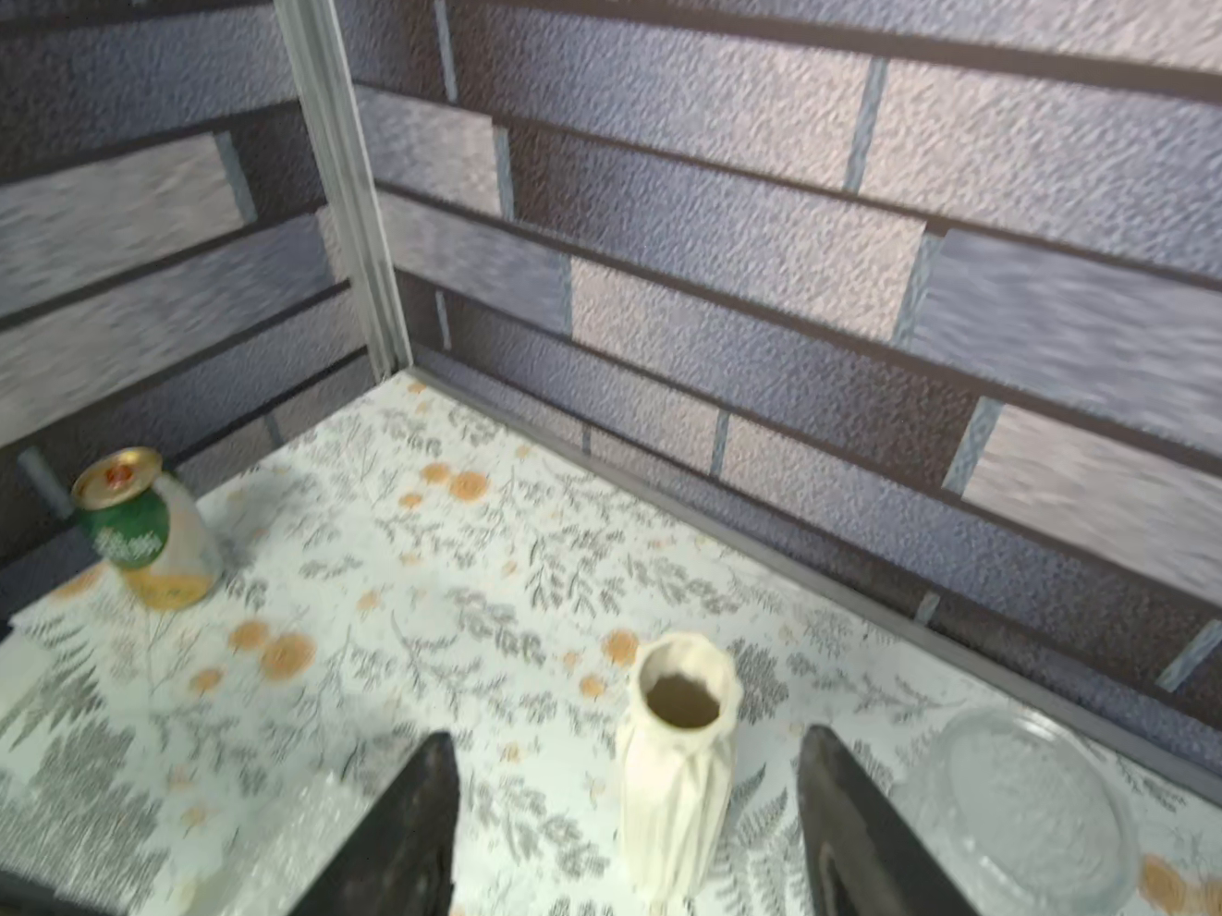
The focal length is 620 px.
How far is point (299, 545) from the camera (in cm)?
54.6
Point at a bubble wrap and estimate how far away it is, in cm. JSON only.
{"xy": [301, 830], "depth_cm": 38.6}
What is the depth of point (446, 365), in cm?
76.9
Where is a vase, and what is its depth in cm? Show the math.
Position in the image: (671, 764)
Edges: (618, 765), (732, 778)
Apparent span = √((732 - 618)² + (778 - 765)²) = 115 px
Actual span ≈ 5.7 cm
Distance = focal length · actual span / apparent span = 620 · 5.7 / 115 = 30.7 cm
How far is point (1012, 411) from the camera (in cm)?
41.1
